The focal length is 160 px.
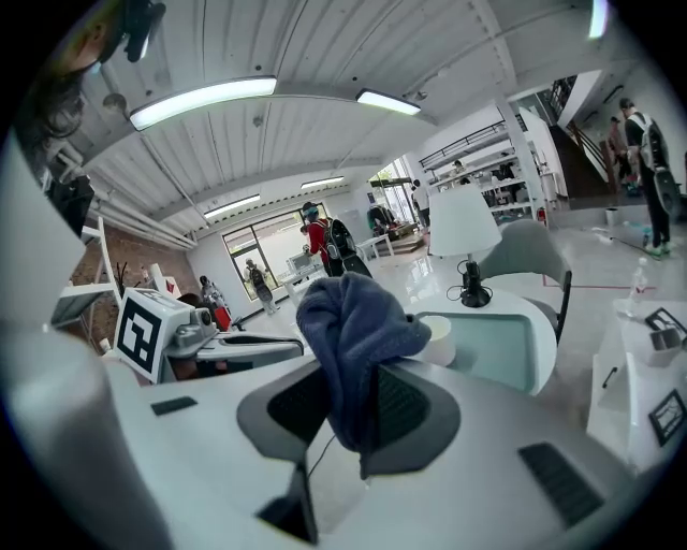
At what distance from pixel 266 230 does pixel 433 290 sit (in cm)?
435.3

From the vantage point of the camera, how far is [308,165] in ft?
10.19

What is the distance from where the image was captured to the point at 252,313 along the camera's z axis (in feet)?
12.85

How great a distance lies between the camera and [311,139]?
2.27 metres

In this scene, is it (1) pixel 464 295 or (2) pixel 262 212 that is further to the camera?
(2) pixel 262 212

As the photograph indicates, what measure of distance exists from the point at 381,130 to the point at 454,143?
1.88 meters

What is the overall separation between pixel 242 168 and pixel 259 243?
88.05 inches

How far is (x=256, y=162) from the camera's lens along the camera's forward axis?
2.28 meters

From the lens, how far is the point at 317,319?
0.313 feet

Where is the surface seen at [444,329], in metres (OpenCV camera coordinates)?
(0.197, 0.113, 0.292)

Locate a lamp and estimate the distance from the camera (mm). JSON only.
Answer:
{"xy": [464, 232], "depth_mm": 348}

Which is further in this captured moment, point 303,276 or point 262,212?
point 262,212

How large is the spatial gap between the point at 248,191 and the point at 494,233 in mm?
3980

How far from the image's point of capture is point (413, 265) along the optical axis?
3052 mm

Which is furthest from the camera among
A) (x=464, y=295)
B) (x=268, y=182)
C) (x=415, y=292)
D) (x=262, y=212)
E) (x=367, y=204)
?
(x=367, y=204)

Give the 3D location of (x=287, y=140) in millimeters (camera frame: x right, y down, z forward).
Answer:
(-967, -2120, 2060)

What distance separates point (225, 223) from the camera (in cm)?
368.8

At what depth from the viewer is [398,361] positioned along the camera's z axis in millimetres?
85

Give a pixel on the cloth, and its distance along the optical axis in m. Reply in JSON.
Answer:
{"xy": [349, 322], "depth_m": 0.092}
